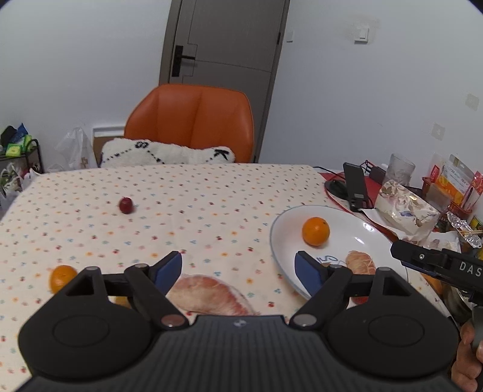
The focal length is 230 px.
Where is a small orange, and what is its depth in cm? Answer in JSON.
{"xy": [316, 232], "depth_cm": 29.5}
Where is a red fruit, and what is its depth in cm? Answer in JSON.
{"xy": [126, 206], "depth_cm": 30.7}
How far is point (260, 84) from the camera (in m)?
1.579
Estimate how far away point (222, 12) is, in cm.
116.2
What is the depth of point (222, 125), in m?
0.734
